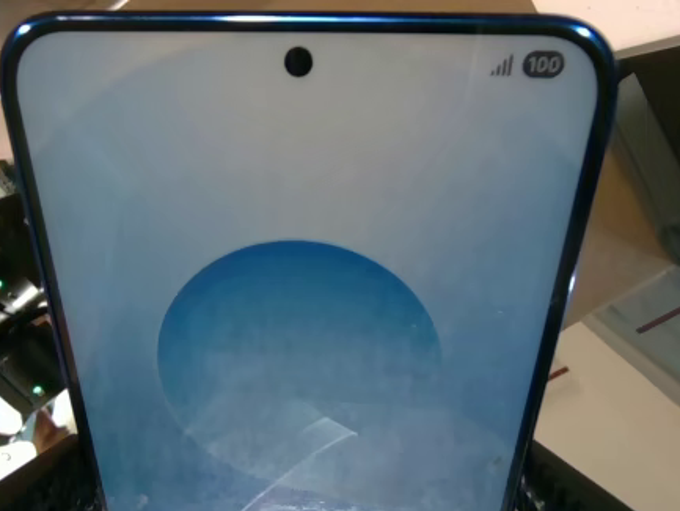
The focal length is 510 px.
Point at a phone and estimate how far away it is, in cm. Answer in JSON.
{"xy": [308, 178], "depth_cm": 6.6}
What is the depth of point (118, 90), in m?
0.06
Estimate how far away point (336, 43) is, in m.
0.06
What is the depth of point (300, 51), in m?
0.06
